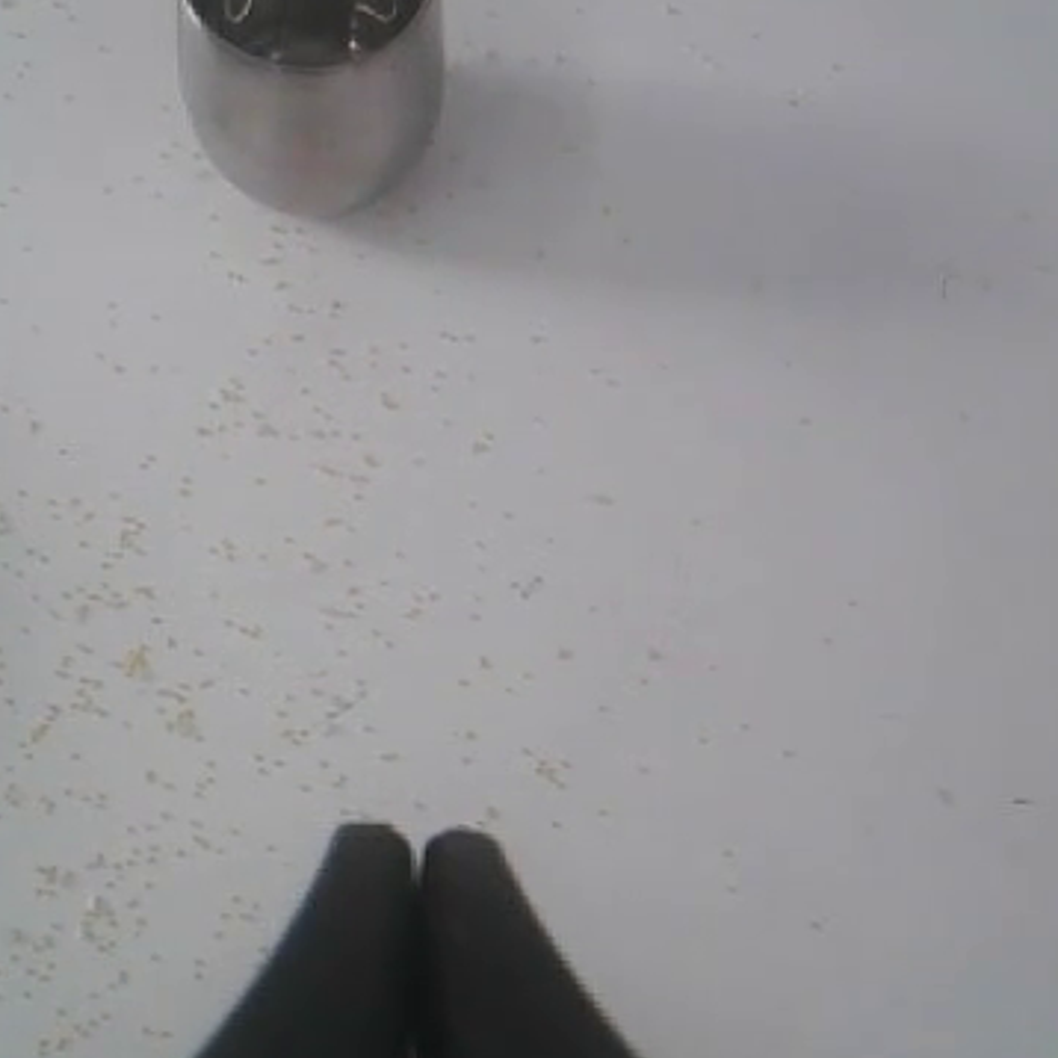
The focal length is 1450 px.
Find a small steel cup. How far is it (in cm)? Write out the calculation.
Pixel: (305, 39)
Edge pixels: (181, 81), (441, 81)
Span in the image = 441 - 181 = 260 px
True span ≈ 7.7 cm
Depth = focal length · true span / span in the image = 1450 · 7.7 / 260 = 42.9 cm
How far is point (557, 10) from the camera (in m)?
0.496
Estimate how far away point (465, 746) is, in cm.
41.0
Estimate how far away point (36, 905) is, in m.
0.392
